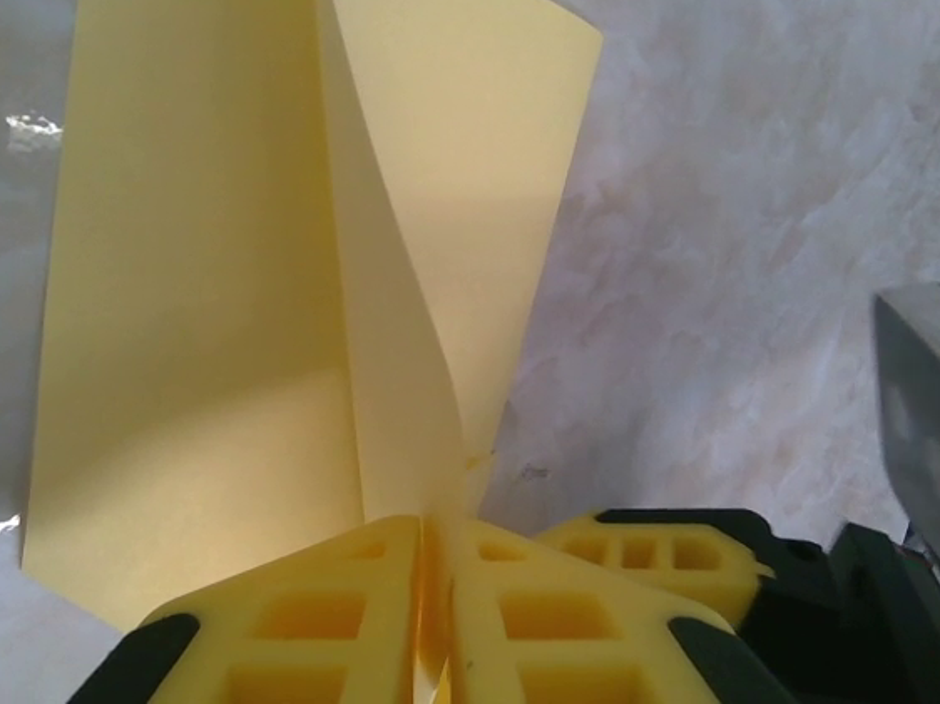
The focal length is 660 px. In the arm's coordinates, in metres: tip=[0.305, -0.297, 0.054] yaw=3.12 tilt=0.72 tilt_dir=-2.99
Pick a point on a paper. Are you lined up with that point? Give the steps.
Paper: at (326, 111)
Going straight down, the gripper lands at: (298, 442)
Gap right in the picture ~ 0.010 m
Gap up in the picture ~ 0.058 m
Picture right, in the arm's axes = (cos(yaw), sin(yaw)) = (cos(3.12), sin(3.12)) = (-1.000, 0.022)
Picture up, in the arm's axes = (-sin(yaw), cos(yaw)) = (-0.022, -1.000)
Move = gap right * picture right + gap up * picture up = 0.010 * (-1.000, 0.022) + 0.058 * (-0.022, -1.000) = (-0.011, -0.058) m
Goal = tip + move = (0.305, -0.297) + (-0.011, -0.058) = (0.294, -0.355) m
Length of the move = sqrt((-0.011)**2 + (-0.058)**2) = 0.059 m
Lined up (within 0.02 m)? 0.059 >= 0.02, so no
